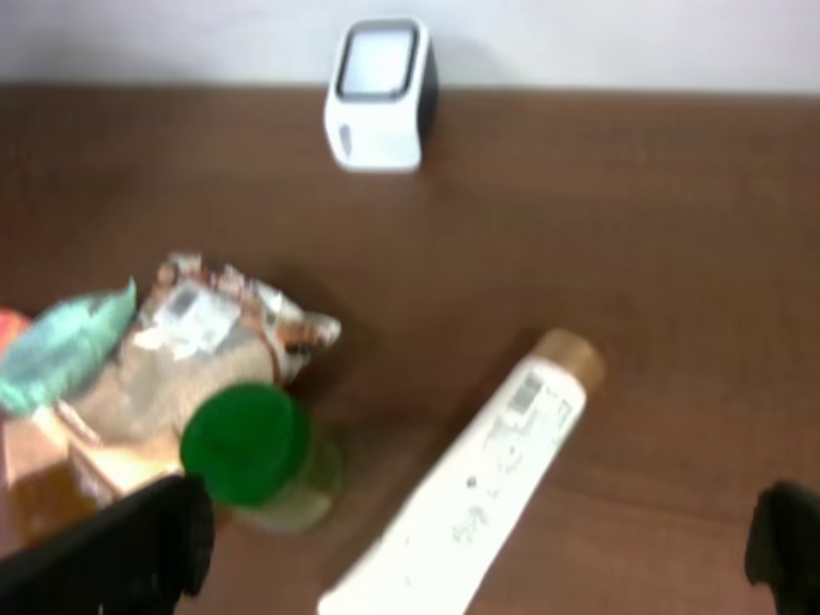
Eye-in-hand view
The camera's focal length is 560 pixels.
Operator: If one sentence says the ribbed green lid at 248,429 is not left of centre and another says the ribbed green lid at 248,429 is not right of centre, which sentence is wrong, the first or the second?
Robot: The first
Operator: If the image were cropped to keep only x < width / 2, would the pale teal packet at 52,361 be cut out?
Robot: No
Operator: Would a small leftward step of the gripper, as seen by the wrist camera, shrink its side-to-side gap to the pale teal packet at 52,361?
Robot: Yes
